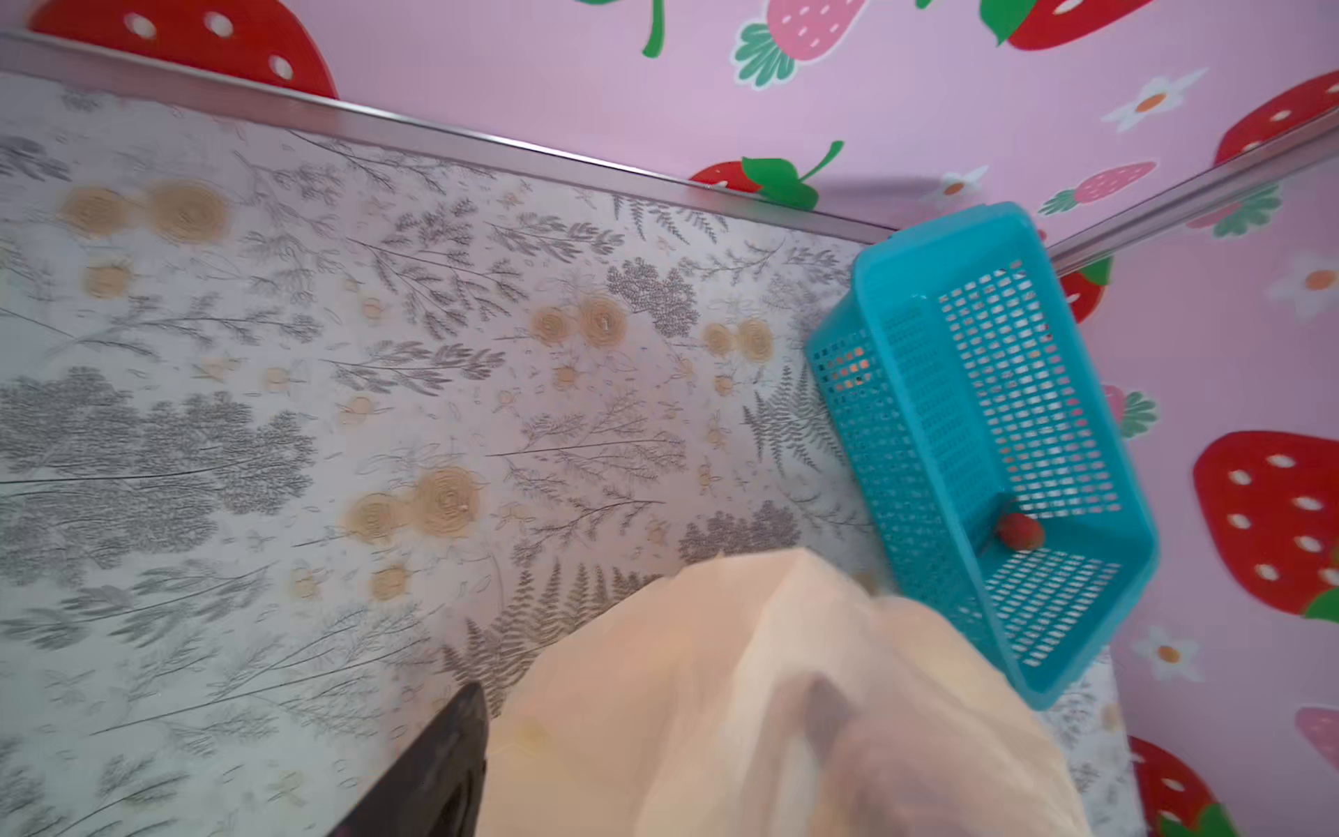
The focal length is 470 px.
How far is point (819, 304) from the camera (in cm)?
46.9
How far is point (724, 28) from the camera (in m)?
0.32
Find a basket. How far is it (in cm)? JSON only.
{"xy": [955, 376], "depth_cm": 52.3}
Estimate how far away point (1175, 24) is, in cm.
34.6
